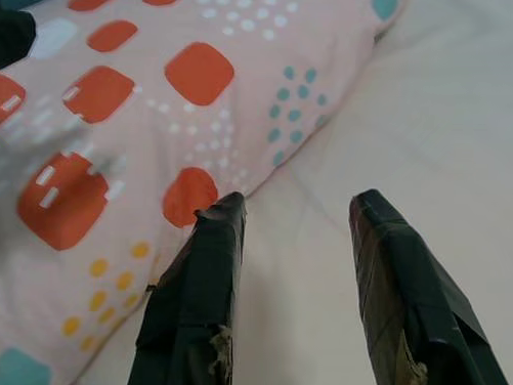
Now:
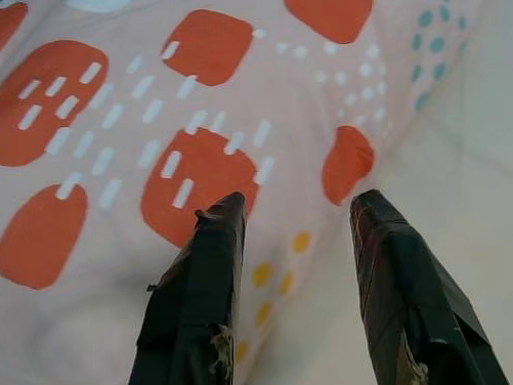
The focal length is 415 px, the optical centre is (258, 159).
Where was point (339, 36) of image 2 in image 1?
[198, 99]
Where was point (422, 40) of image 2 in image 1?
[280, 110]
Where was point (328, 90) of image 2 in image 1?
[181, 139]
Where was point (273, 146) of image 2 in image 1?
[126, 174]
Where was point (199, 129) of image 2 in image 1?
[72, 153]
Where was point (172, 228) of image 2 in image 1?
[35, 221]
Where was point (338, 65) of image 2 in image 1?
[193, 121]
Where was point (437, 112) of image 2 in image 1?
[297, 166]
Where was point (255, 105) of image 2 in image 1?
[118, 143]
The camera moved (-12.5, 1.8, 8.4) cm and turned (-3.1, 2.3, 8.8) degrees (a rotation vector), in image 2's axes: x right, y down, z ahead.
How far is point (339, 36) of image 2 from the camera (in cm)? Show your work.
Same point in image 1: (198, 99)
Lens distortion: small
Corrected for the turn = (198, 99) rotated by (3.1, -2.3, -8.8) degrees = (170, 87)
Shift in x = 170 - 339 = -169 px
Pixels from centre = 170 - 258 = -88 px
Depth = (focal length * move right - pixels from centre * move ahead) / shift = (415 * (-12.5) - (-88) * 8.4) / (-169) = (-5187.5 - (-739.2)) / (-169) = -4448.3 / (-169) = 26.3 cm
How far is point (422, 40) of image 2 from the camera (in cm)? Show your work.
Same point in image 1: (280, 110)
Lens distortion: small
Corrected for the turn = (280, 110) rotated by (3.1, -2.3, -8.8) degrees = (254, 86)
Shift in x = 254 - 422 = -168 px
Pixels from centre = 254 - 258 = -4 px
Depth = (focal length * move right - pixels from centre * move ahead) / shift = (415 * (-12.5) - (-4) * 8.4) / (-168) = (-5187.5 - (-33.6)) / (-168) = -5153.9 / (-168) = 30.7 cm
